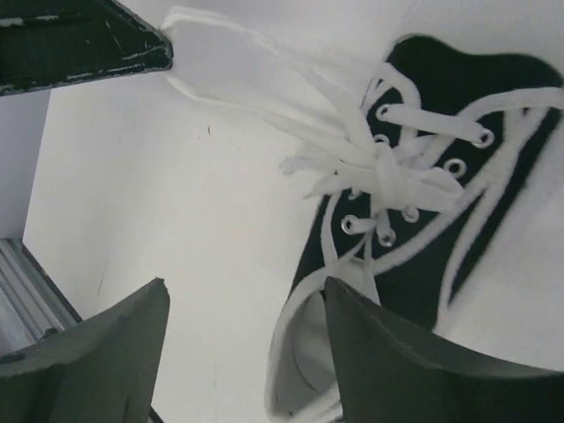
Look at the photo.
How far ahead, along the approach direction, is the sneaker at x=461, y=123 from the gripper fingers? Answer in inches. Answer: Close to 2.3 in.
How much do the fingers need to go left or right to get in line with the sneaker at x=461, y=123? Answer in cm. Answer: Best guess: 9.0 cm to the right.
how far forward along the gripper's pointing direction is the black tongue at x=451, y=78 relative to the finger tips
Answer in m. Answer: Something like 0.081 m.
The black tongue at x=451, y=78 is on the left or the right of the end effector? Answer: Right for the black tongue at x=451, y=78.
